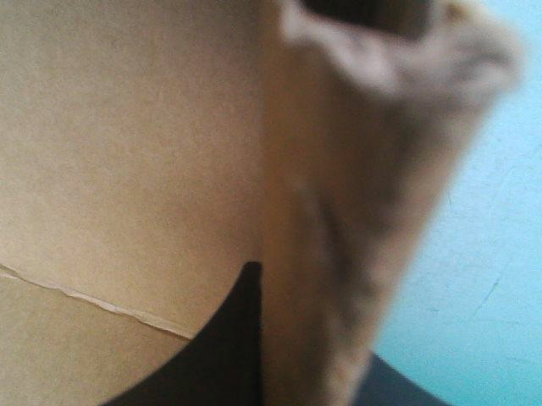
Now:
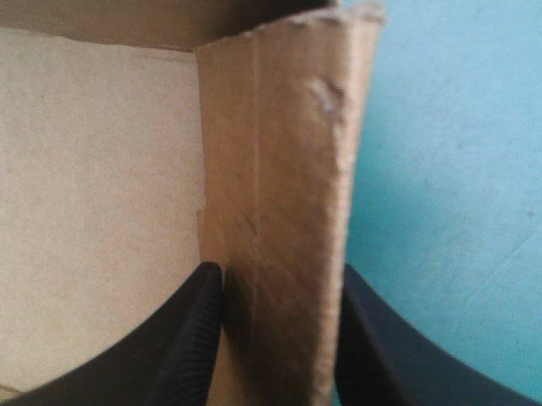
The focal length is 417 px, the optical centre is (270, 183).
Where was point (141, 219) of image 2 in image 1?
[206, 105]
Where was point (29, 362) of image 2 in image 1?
[107, 219]
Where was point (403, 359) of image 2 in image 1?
on the gripper
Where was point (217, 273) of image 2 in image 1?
on the gripper
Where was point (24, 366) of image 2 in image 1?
[102, 223]
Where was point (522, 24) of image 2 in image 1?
out of view
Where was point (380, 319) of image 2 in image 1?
on the gripper
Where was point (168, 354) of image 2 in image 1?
on the gripper
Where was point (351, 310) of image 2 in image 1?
on the gripper
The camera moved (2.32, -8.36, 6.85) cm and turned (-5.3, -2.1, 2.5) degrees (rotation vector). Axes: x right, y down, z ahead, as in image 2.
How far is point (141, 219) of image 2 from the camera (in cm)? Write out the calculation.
Same point in image 1: (206, 105)
Lens distortion: small
Corrected for the turn = (206, 105) rotated by (5.3, 2.1, -2.5) degrees = (216, 67)
Disparity in y = 67 - 219 = -152 px
Pixels from centre = 67 - 183 = -116 px
Depth = (focal length * move down - pixels from centre * move ahead) / disparity = (417 * (-8.36) - (-116) * 6.85) / (-152) = (-3486.12 - (-794.6)) / (-152) = -2691.52 / (-152) = 17.7 cm
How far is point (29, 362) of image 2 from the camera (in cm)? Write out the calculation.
Same point in image 1: (107, 219)
Lens distortion: small
Corrected for the turn = (107, 219) rotated by (5.3, 2.1, -2.5) degrees = (126, 187)
Disparity in y = 187 - 362 = -175 px
Pixels from centre = 187 - 183 = 4 px
Depth = (focal length * move down - pixels from centre * move ahead) / disparity = (417 * (-8.36) - 4 * 6.85) / (-175) = (-3486.12 - 27.4) / (-175) = -3513.52 / (-175) = 20.1 cm
